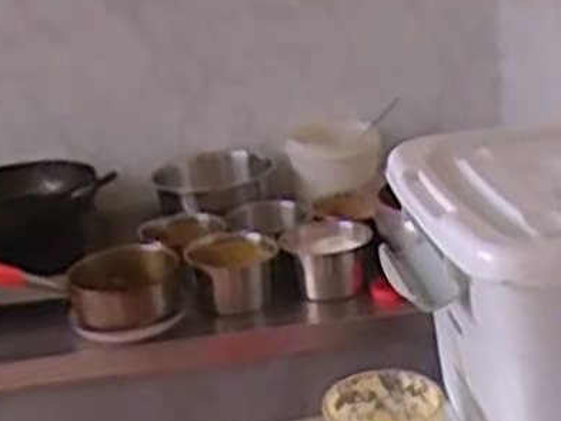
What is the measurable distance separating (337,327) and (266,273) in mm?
145

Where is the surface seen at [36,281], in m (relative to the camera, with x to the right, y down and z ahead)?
(-0.379, 0.111, 1.695)

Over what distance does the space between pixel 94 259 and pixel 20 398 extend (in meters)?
0.24

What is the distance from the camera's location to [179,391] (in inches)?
65.58

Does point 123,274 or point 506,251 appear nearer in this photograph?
point 506,251

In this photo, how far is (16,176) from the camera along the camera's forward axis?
2037 millimetres

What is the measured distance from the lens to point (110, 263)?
1.67 m

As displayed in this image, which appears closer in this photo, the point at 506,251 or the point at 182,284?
the point at 506,251

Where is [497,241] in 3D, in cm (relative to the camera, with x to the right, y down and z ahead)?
(15.3, 2.2, 75.6)

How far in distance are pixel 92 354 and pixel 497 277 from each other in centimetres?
105.0

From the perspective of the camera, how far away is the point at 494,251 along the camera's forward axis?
0.75 metres

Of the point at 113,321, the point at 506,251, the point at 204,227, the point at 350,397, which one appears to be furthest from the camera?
the point at 204,227

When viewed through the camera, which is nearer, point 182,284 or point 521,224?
point 521,224

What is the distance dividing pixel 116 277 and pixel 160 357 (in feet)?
0.46

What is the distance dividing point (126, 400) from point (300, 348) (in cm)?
27.8

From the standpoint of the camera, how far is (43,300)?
1.72m

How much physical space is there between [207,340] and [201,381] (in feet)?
0.21

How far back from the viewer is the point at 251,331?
1684 mm

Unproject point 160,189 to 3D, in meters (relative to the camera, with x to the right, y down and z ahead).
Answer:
(-0.217, -0.039, 1.966)

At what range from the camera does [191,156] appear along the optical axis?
212.7 centimetres

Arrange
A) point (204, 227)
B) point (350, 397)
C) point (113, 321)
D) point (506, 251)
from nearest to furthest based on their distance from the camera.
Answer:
1. point (506, 251)
2. point (350, 397)
3. point (113, 321)
4. point (204, 227)

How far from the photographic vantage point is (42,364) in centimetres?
165.7

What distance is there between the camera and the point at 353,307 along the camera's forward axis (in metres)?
1.70
